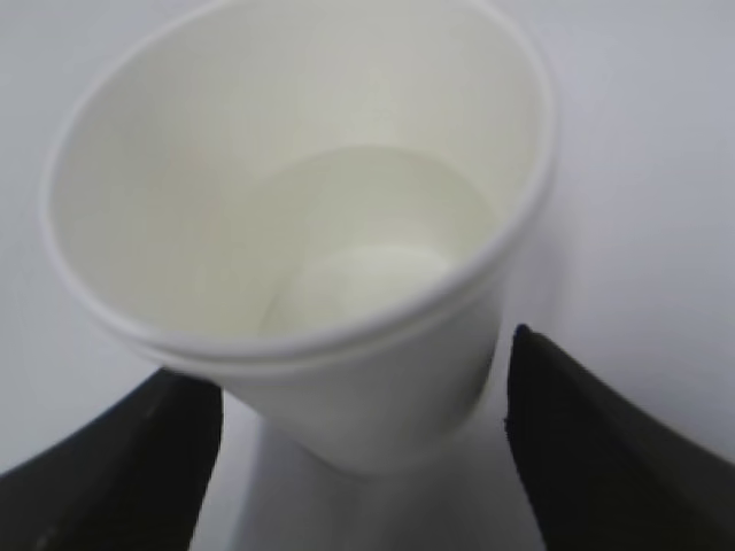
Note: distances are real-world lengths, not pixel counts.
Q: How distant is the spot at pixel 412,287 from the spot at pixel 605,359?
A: Roughly 5 cm.
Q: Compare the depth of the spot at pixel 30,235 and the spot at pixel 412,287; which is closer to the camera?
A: The spot at pixel 412,287.
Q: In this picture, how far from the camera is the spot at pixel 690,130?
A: Roughly 18 cm.
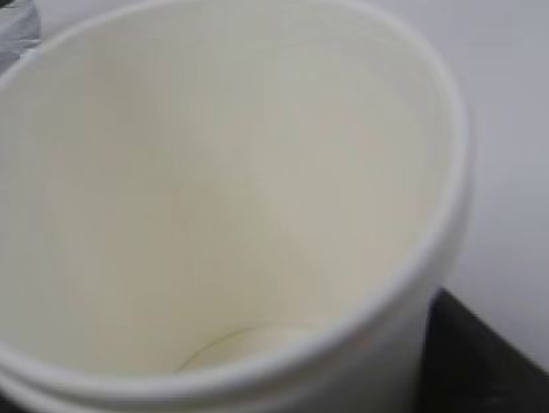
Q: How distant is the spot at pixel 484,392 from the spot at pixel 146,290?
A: Roughly 7 cm.
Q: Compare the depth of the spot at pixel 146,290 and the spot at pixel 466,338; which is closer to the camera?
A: The spot at pixel 466,338.
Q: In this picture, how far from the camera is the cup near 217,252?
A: Roughly 14 cm.
